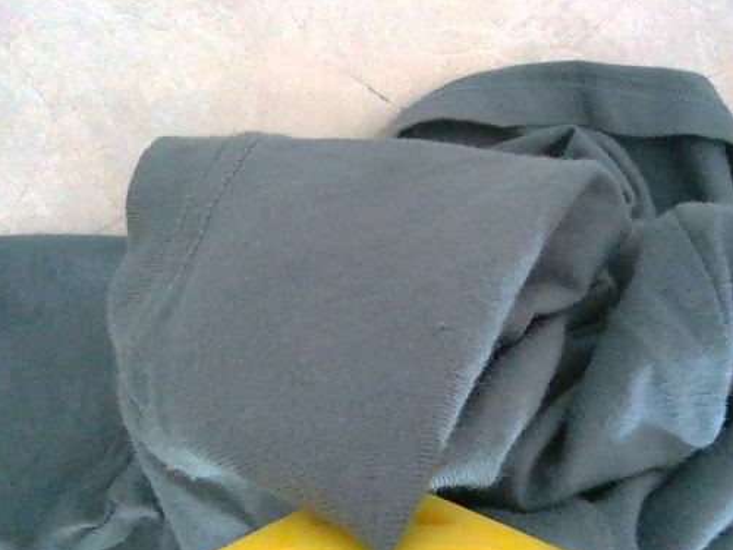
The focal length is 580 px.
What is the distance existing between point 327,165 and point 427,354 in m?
0.053

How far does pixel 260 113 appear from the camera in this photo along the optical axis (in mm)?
202

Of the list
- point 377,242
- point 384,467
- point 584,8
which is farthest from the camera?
point 584,8

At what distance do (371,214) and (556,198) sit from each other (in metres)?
0.032

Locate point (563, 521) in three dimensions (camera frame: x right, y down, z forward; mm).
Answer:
(37, 46, 104)

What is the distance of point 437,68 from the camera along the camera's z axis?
221mm

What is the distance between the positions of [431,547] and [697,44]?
10.71 inches

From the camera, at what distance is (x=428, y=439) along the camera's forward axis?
7.3cm

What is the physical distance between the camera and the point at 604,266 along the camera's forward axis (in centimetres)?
11.3

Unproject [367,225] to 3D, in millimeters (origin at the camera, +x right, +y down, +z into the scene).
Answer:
(0, -9, 103)

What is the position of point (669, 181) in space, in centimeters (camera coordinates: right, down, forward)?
(11.9, -3.7, 22.4)

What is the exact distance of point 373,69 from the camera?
214 millimetres

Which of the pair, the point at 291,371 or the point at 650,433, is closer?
the point at 291,371

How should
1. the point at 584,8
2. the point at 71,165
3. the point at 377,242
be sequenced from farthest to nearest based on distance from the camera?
the point at 584,8 > the point at 71,165 > the point at 377,242

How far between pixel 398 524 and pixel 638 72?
215 mm

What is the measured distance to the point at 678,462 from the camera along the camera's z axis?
4.52 inches

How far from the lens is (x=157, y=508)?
0.583ft

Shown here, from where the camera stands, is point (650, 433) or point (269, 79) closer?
point (650, 433)

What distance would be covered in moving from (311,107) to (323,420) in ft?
0.496

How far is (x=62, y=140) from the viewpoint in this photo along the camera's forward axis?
18.4 cm

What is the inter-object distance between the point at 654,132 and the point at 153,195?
0.619ft

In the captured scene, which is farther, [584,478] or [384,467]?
[584,478]

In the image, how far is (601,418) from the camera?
0.105 m
